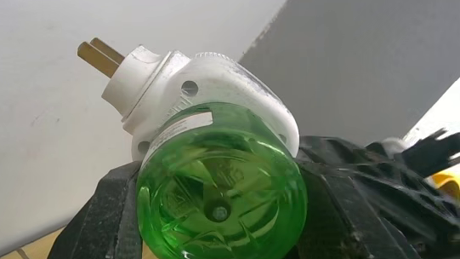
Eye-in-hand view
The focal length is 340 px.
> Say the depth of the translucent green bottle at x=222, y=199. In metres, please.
The camera is 0.084 metres from the translucent green bottle at x=222, y=199.
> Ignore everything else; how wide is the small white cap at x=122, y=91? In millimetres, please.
Somewhere near 10 millimetres.
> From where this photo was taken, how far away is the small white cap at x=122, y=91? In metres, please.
Maybe 0.107 metres.
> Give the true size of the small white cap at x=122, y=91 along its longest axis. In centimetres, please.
2.1 centimetres.
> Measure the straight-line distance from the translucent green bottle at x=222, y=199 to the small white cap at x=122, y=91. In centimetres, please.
Straight line: 4.8 centimetres.
